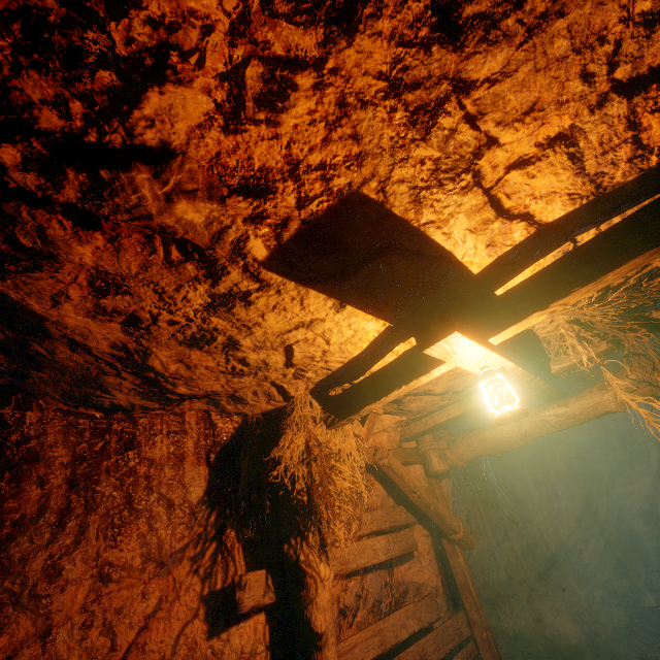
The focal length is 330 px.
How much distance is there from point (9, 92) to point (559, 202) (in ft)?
8.44

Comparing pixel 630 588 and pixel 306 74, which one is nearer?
pixel 306 74

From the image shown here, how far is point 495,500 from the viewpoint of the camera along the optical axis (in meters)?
6.87

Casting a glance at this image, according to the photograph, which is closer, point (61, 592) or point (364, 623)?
point (61, 592)

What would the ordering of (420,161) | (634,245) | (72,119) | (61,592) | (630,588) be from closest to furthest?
(72,119), (420,161), (634,245), (61,592), (630,588)

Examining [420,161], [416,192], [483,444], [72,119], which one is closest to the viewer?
[72,119]

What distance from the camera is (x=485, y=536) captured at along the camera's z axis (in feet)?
20.1

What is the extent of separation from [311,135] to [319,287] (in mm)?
1022

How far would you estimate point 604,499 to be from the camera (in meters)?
12.3

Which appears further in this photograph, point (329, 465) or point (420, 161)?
point (329, 465)

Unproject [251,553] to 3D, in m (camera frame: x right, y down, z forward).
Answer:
(-0.73, 2.07, 3.05)

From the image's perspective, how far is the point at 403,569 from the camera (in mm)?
4363

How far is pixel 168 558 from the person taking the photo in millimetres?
2697

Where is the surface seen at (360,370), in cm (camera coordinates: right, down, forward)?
(31, 41, 336)

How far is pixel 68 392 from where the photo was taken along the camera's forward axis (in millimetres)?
2490

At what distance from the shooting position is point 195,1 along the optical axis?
88 centimetres

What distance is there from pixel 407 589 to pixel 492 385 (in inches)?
135

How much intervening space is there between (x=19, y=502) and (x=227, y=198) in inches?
100.0

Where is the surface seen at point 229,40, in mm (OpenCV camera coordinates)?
(-295, -850, 970)

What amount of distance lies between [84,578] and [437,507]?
3.81 metres

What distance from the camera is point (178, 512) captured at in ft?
9.41

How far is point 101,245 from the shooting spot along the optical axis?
1.46 metres

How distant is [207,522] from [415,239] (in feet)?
9.76
